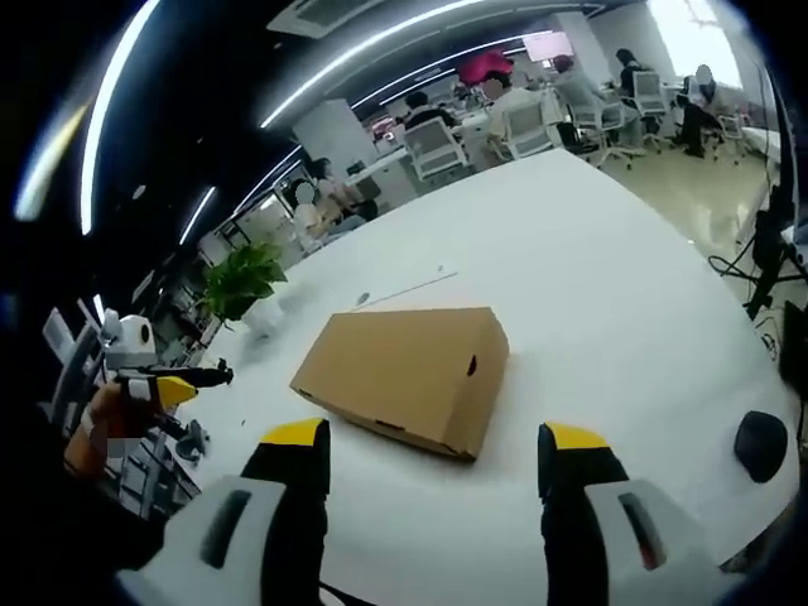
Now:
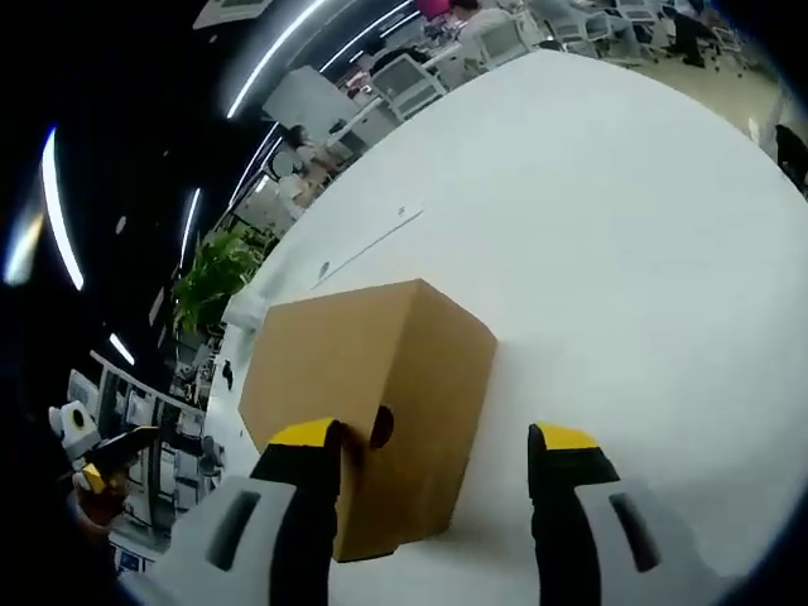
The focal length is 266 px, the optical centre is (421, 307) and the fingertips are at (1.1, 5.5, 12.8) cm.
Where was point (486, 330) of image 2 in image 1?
[509, 343]
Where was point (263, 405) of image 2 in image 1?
[325, 386]
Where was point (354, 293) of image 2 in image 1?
[426, 312]
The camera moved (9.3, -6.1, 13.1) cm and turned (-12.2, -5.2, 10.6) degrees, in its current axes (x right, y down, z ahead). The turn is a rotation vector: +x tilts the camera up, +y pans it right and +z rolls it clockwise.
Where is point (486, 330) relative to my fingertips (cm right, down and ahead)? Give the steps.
In image 1: (509, 343)
Lens distortion: small
Without the rotation = (509, 343) rotated by (12.2, 5.2, -10.6) degrees = (537, 267)
Shift in y = 267 - 330 = -63 px
Pixels from centre = 267 - 307 = -40 px
Depth = (focal length × move down - pixels from centre × move ahead) / shift = (266 × (-6.1) - (-40) × 13.1) / (-63) = (-1622.6 - (-524)) / (-63) = -1098.6 / (-63) = 17.4 cm
Right of the camera = (x - centre x) × depth / focal length = (486 - 421) × 17.4 / 266 = 4.3 cm
Down from the camera = (y - centre y) × depth / focal length = (330 - 307) × 17.4 / 266 = 1.5 cm
From the fingertips = (right, down, depth) - fingertips = (4.3, 1.5, 17.4) - (1.1, 5.5, 12.8) = (3.2, -4.0, 4.6) cm
Between the fingers? no
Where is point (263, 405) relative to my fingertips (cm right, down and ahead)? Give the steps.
In image 1: (325, 386)
Lens distortion: too large to triangulate
Depth ≈ 20.8 cm
Right of the camera ≈ -15.0 cm
Down from the camera ≈ 9.4 cm
From the fingertips = (right, down, depth) - fingertips = (-15.0, 9.4, 20.8) - (1.1, 5.5, 12.8) = (-16.1, 3.9, 8.0) cm
Between the fingers? no
